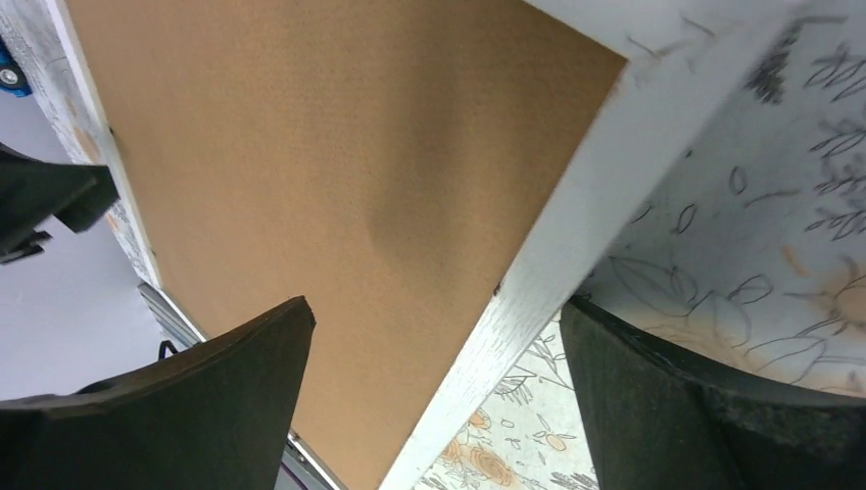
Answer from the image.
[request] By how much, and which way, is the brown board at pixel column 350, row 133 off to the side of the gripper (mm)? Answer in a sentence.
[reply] That's 31 millimeters left.
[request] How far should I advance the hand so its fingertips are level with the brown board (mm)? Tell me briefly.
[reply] Approx. 56 millimeters.
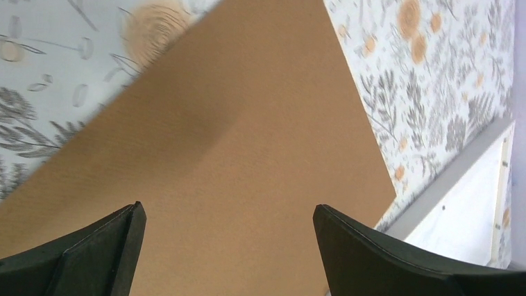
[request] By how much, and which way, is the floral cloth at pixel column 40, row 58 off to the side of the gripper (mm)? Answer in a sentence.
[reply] That's 94 millimeters left.
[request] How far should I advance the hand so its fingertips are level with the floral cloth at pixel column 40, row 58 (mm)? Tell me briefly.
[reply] Approx. 56 millimeters.
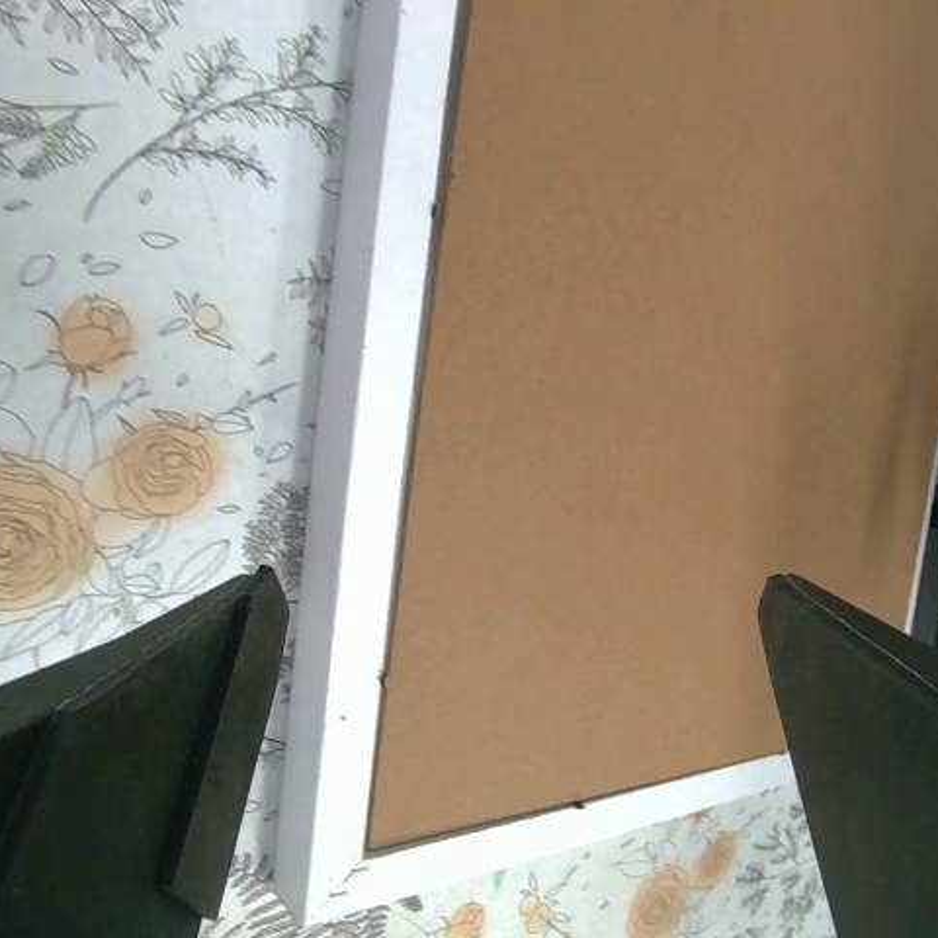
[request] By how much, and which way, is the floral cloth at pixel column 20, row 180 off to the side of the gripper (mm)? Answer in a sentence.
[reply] That's 123 millimeters left.
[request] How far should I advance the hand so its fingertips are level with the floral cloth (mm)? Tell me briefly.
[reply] Approx. 104 millimeters.
